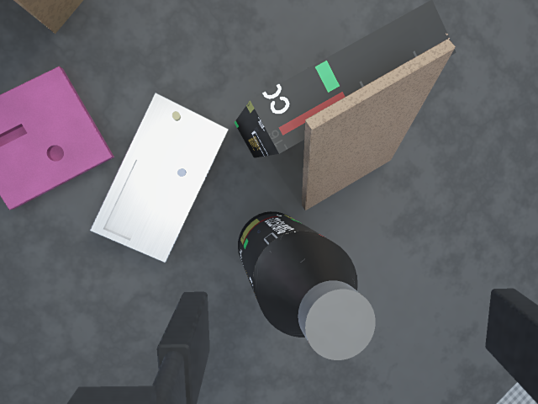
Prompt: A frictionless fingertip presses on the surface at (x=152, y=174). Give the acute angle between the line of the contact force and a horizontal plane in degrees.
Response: 90

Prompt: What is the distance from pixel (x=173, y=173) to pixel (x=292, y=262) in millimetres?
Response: 147

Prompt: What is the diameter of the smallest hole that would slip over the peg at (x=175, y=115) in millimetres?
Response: 6

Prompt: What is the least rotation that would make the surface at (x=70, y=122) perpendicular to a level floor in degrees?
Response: 90

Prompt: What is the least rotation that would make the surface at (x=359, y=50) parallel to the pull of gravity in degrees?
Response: 90

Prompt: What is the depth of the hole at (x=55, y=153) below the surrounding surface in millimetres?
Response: 7

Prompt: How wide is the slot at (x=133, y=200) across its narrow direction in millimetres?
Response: 21

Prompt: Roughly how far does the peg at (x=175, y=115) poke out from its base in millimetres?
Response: 11

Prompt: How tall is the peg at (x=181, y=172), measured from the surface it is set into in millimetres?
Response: 15

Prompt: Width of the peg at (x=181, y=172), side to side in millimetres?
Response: 6

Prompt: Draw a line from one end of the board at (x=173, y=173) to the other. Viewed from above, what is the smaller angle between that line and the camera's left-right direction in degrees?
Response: 64

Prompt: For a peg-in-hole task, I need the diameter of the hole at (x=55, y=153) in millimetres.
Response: 12

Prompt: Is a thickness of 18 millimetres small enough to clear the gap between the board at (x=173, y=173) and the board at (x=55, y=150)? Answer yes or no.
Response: No

